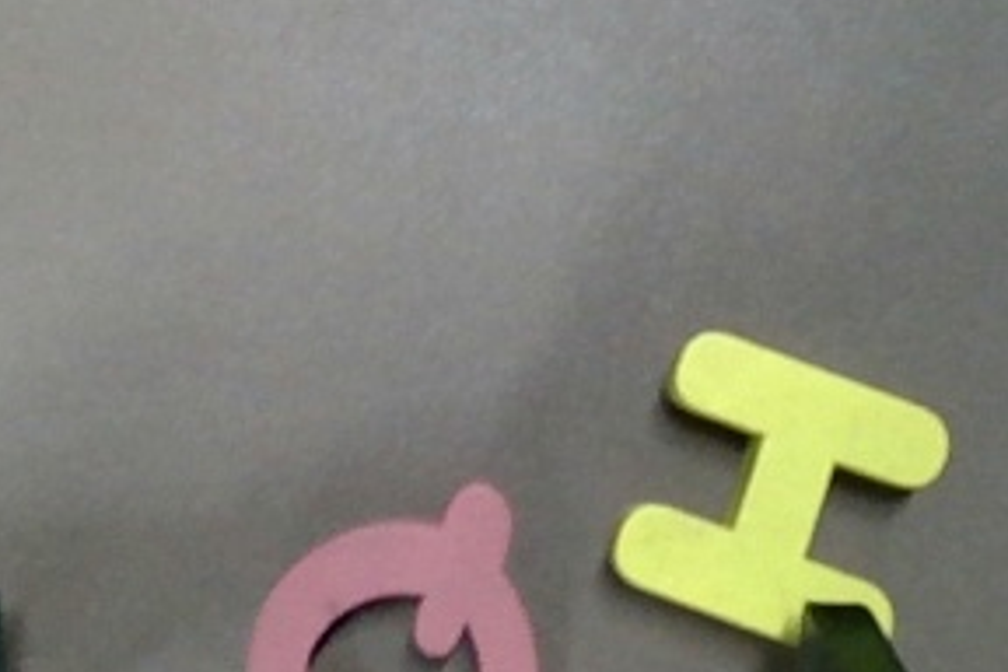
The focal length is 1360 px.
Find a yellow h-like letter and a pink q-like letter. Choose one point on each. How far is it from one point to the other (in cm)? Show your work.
Yellow h-like letter: at (782, 488), depth ≈ 14.9 cm
Pink q-like letter: at (390, 666), depth ≈ 15.3 cm
Offset in the image plane ≈ 4.8 cm
Depth offset = 15.3 − 14.9 = 0.4 cm
Straight-line distance = √(offset in the image plane² + depth offset²) = √(4.8² + 0.4²) = 4.8 cm
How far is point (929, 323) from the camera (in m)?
0.16
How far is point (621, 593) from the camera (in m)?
0.15
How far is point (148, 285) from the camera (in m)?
0.16
